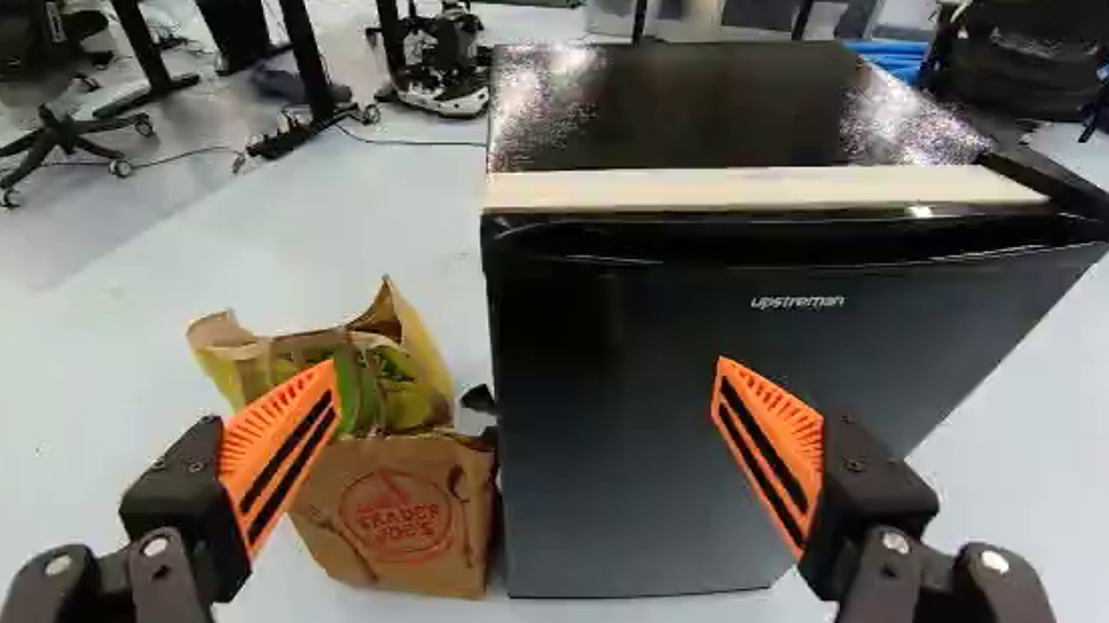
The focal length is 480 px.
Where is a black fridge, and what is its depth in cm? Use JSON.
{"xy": [764, 205], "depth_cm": 33.3}
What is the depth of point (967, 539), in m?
0.87
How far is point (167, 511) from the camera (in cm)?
10.9
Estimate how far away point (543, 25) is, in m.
3.45
